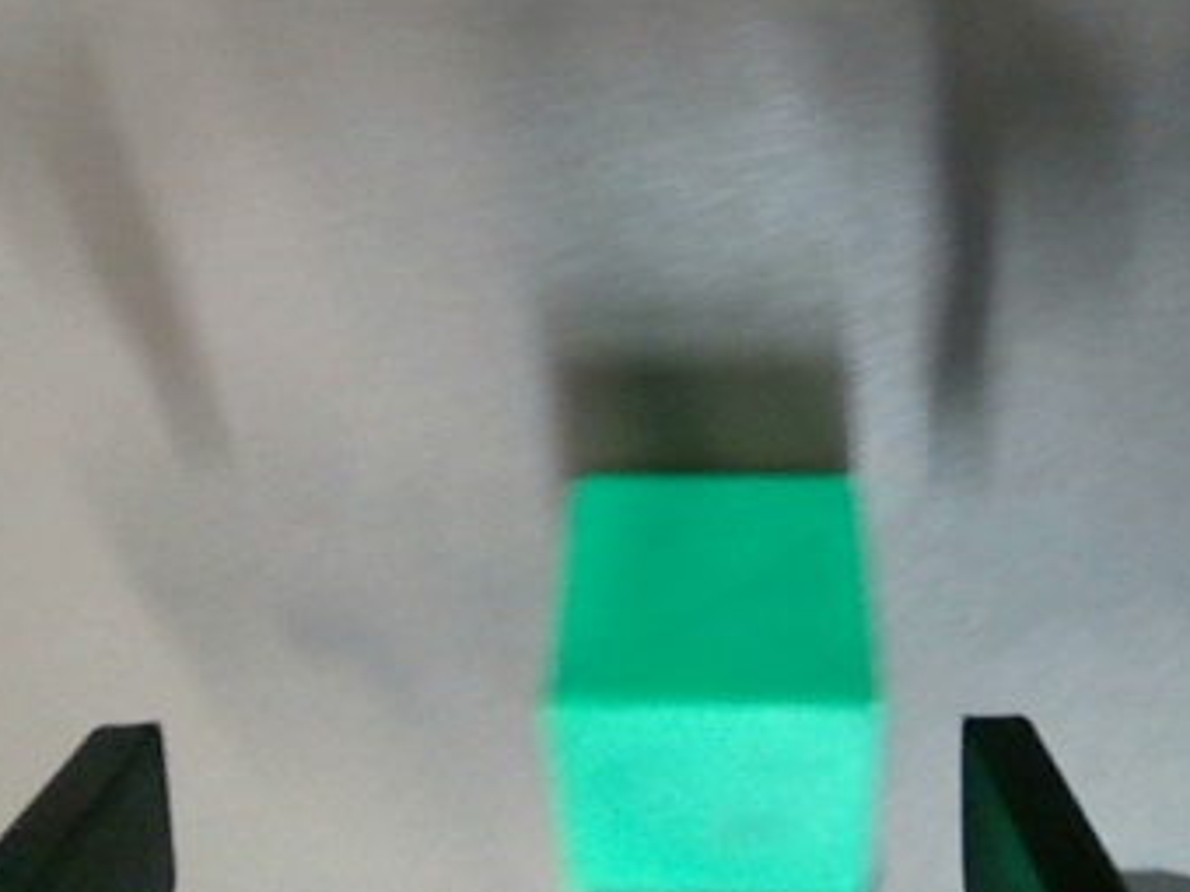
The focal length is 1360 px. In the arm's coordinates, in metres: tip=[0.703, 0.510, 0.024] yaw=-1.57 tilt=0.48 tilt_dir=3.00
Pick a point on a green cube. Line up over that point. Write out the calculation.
Green cube: pixel (715, 697)
Where the gripper would land: (566, 743)
Gap right in the picture ≈ 0.018 m
Gap up in the picture ≈ 0.026 m
Picture right, in the arm's axes = (cos(yaw), sin(yaw)) = (cos(-1.57), sin(-1.57)) = (0.001, -1.000)
Picture up, in the arm's axes = (-sin(yaw), cos(yaw)) = (1.000, 0.001)
Move = gap right × picture right + gap up × picture up = 0.018 × (0.001, -1.000) + 0.026 × (1.000, 0.001) = (0.026, -0.018) m
Target = tip + move = (0.703, 0.510) + (0.026, -0.018) = (0.729, 0.492) m
Distance to move = √(0.026² + (-0.018)²) = 0.032 m
Lined up before the move (within 0.02 m)? 0.032 ≥ 0.02, so no
